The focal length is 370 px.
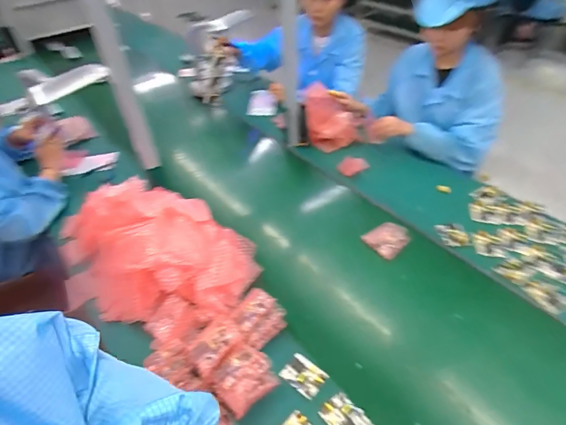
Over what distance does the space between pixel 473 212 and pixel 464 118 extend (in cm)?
36.9

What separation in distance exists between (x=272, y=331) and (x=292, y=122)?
87.4cm

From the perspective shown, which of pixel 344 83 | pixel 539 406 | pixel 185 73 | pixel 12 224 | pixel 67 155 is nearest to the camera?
pixel 539 406

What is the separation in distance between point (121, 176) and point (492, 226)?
1254 millimetres

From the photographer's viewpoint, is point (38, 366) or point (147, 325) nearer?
point (38, 366)

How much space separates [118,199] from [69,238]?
0.217 metres

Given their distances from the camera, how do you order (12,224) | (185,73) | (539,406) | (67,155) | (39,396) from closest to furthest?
(39,396), (539,406), (12,224), (67,155), (185,73)

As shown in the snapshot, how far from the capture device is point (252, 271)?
953 millimetres

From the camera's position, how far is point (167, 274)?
2.841 feet

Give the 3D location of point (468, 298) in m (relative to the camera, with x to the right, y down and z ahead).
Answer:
(0.447, 0.206, 0.886)

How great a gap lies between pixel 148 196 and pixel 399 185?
2.629ft

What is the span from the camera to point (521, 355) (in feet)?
2.719

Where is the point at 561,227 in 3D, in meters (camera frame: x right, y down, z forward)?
(0.800, 0.043, 1.056)

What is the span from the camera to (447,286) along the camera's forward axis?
0.910 metres

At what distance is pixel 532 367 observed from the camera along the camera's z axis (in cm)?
81.8

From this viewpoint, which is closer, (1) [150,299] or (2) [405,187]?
(1) [150,299]

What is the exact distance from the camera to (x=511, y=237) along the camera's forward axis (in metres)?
1.042

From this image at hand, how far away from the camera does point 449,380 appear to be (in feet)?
2.931

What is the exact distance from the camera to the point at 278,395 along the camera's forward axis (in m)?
0.770

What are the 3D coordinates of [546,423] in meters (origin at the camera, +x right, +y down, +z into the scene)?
(0.567, 0.453, 0.788)

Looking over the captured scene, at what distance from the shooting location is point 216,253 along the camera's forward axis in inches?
36.32

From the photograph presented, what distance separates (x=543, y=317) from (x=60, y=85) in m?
1.564

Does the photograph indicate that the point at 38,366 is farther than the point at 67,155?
No
